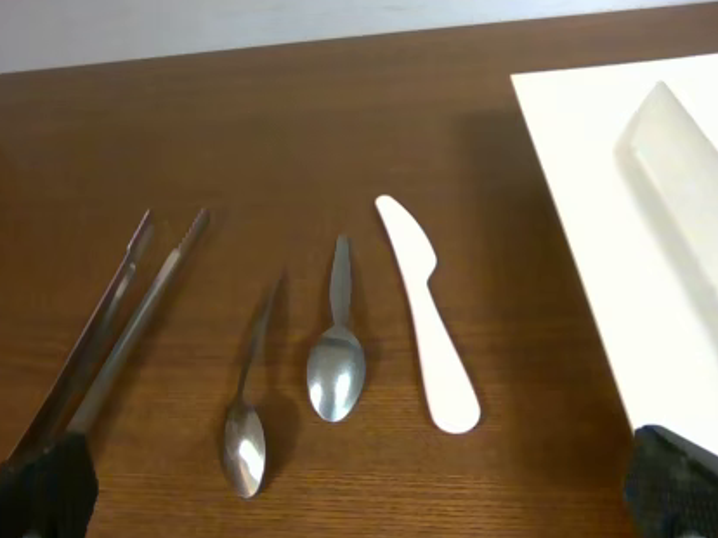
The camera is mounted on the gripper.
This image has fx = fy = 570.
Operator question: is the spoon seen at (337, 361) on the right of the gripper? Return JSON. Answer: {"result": false}
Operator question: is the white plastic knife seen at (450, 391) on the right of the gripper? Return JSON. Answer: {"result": true}
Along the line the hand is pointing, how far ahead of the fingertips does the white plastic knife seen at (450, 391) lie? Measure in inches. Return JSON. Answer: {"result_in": 5.5}
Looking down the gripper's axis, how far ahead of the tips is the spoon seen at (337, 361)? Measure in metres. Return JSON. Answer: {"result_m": 0.150}
